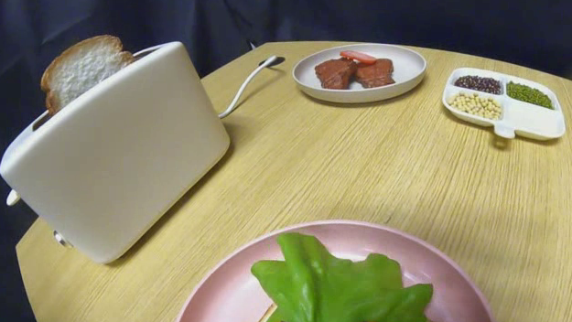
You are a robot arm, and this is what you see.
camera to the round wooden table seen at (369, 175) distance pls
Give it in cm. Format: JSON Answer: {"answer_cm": 27.5}
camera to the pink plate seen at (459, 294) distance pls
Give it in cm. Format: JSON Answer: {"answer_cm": 13.6}
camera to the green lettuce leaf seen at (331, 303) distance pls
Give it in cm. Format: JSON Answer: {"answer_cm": 13.2}
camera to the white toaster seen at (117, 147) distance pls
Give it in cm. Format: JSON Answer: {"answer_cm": 23.8}
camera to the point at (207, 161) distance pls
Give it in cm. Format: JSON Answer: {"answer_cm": 32.3}
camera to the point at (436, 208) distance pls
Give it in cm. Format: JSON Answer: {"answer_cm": 22.2}
